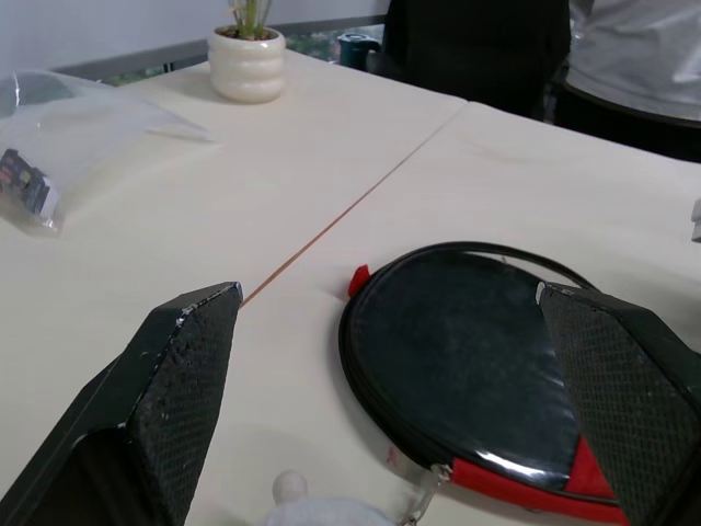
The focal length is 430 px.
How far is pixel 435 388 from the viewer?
0.241m

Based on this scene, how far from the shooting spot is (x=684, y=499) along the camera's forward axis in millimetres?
59

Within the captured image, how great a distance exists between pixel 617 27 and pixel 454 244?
31.47 inches

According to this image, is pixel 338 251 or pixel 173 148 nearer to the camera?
pixel 338 251

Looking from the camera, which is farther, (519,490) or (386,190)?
(386,190)

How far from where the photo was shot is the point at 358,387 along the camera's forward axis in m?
0.235

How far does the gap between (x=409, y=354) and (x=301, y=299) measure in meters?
0.081

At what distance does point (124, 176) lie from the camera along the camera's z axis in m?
0.387

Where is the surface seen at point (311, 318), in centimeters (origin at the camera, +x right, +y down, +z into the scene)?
(-2.5, 3.4, 27.9)

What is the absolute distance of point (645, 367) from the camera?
6.5 cm

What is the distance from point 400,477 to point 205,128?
0.420 m

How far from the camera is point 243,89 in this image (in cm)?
53.8

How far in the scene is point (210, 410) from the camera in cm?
8.2

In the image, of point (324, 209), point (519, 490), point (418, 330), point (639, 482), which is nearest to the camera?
point (639, 482)

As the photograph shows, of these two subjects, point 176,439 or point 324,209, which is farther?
point 324,209

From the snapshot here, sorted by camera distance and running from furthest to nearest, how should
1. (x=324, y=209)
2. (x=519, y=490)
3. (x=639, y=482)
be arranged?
(x=324, y=209), (x=519, y=490), (x=639, y=482)

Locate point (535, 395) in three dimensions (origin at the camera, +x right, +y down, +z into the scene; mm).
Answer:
(106, 74, 245)

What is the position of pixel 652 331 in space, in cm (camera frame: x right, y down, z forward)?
(4.9, 1.1, 6.9)

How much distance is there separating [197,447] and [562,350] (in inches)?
2.94

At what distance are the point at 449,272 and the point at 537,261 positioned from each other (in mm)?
86

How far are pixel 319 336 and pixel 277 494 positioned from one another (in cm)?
10.0

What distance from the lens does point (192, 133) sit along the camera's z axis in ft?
1.498

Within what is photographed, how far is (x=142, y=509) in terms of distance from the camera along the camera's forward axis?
0.061m
